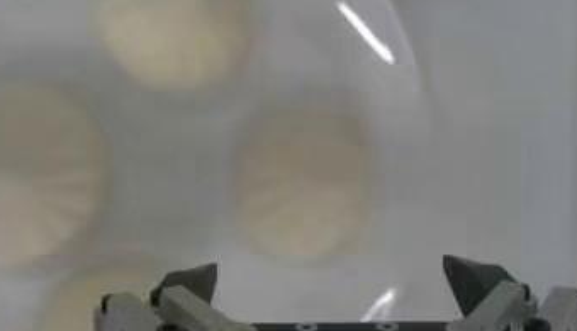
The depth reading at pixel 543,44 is 40.6 cm.
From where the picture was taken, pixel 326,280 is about 33.2 cm away.
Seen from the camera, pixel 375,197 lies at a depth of 34.3 cm.
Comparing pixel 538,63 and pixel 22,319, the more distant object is pixel 538,63.
